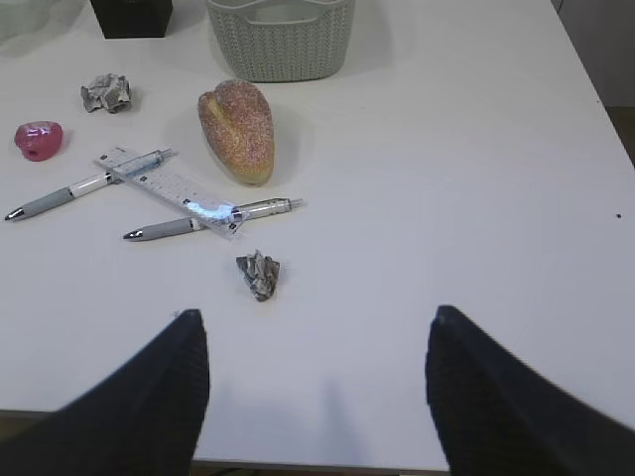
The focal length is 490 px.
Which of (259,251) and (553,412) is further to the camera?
(259,251)

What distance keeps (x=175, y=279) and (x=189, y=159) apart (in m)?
0.13

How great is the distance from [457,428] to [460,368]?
14 mm

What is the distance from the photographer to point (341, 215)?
0.41 metres

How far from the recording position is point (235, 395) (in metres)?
0.32

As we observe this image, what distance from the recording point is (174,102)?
512 mm

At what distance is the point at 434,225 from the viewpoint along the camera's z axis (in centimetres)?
40.7

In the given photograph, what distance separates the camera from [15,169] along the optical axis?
1.493 feet

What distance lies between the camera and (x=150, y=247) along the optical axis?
1.306 ft

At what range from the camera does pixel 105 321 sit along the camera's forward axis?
359 mm

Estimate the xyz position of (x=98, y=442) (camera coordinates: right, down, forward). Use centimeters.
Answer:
(-3.0, 3.1, 6.7)

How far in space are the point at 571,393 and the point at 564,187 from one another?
0.605ft

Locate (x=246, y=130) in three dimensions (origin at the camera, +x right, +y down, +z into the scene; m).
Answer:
(-0.061, -0.074, 0.409)

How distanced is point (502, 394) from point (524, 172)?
40.1 centimetres

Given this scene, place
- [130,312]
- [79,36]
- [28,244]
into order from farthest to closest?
[79,36], [28,244], [130,312]

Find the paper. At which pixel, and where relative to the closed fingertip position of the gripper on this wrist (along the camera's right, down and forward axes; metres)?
(260, 275), offset (-0.042, 0.016, 0.238)

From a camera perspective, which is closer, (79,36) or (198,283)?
(198,283)

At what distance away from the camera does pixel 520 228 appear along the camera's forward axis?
40.3 centimetres
